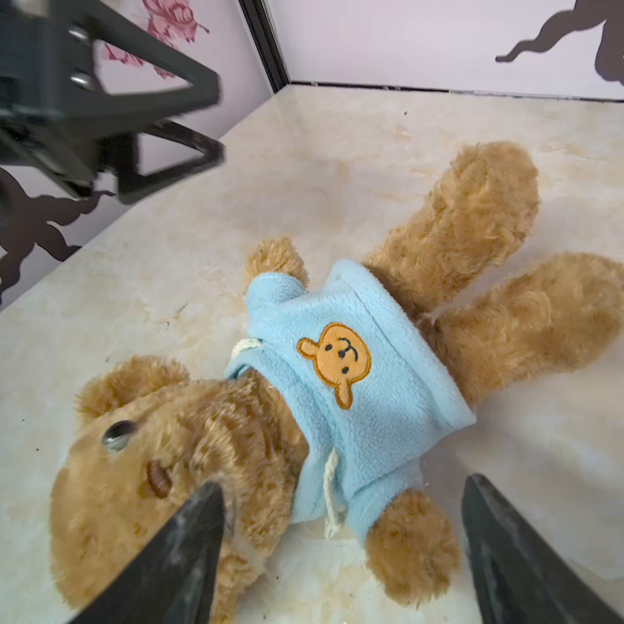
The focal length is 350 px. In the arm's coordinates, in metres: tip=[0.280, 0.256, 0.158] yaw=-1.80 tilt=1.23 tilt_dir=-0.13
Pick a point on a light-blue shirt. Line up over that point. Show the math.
Light-blue shirt: at (343, 378)
Spot straight below the gripper: (387, 548)
Gap right in the image ≈ -0.009 m
Gap up in the image ≈ 0.059 m
Image right, in the arm's axes = (cos(yaw), sin(yaw)) = (cos(-1.80), sin(-1.80)) = (-0.227, -0.974)
Image up, in the arm's axes = (-sin(yaw), cos(yaw)) = (0.974, -0.227)
Move = gap right * image right + gap up * image up = -0.009 * (-0.227, -0.974) + 0.059 * (0.974, -0.227) = (0.060, -0.005) m
Goal = tip + move = (0.280, 0.256) + (0.060, -0.005) = (0.340, 0.251) m
Distance to move = sqrt(0.060^2 + (-0.005)^2) = 0.060 m
Lined up already (within 0.02 m)? 0.060 >= 0.02, so no
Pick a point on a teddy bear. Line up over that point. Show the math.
Teddy bear: at (191, 432)
Spot straight below the gripper: (387, 548)
Gap right in the image ≈ -0.073 m
Gap up in the image ≈ 0.036 m
Image right, in the arm's axes = (cos(yaw), sin(yaw)) = (cos(-1.80), sin(-1.80)) = (-0.227, -0.974)
Image up, in the arm's axes = (-sin(yaw), cos(yaw)) = (0.974, -0.227)
Move = gap right * image right + gap up * image up = -0.073 * (-0.227, -0.974) + 0.036 * (0.974, -0.227) = (0.052, 0.063) m
Goal = tip + move = (0.280, 0.256) + (0.052, 0.063) = (0.332, 0.319) m
Distance to move = sqrt(0.052^2 + 0.063^2) = 0.082 m
Lined up already (within 0.02 m)? 0.082 >= 0.02, so no
